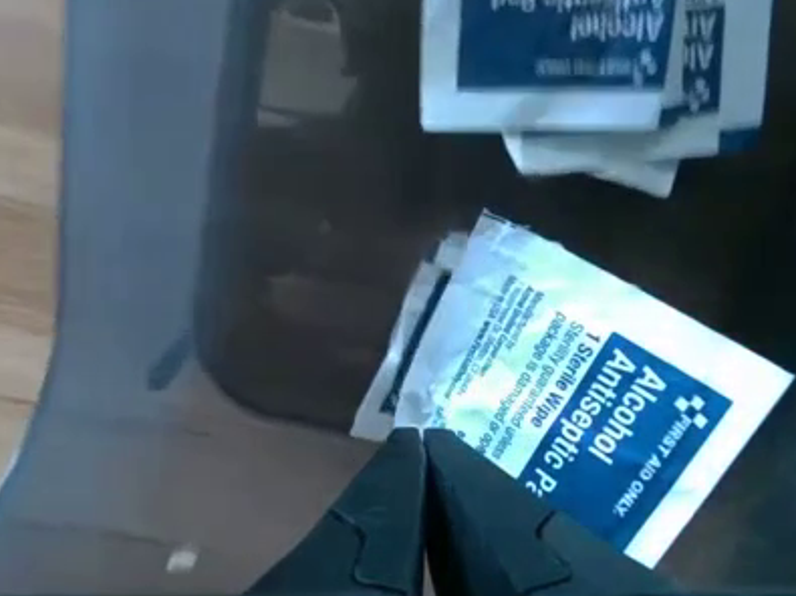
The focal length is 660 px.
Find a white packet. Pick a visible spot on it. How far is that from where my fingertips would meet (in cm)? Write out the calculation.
Where the fingertips would meet: pixel (431, 455), depth ≈ 10.9 cm
White packet: pixel (545, 47), depth ≈ 11.6 cm
Ahead = object depth − fingertip depth = 11.6 − 10.9 = 0.7 cm
Right of the fingertips ≈ 2.1 cm
Down from the fingertips ≈ -7.2 cm
Straight-line distance = √(ahead² + right² + down²) = √(0.7² + 2.1² + (-7.2)²) = 7.5 cm
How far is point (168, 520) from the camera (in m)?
0.18
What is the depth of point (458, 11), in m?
0.12
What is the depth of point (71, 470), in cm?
17.7
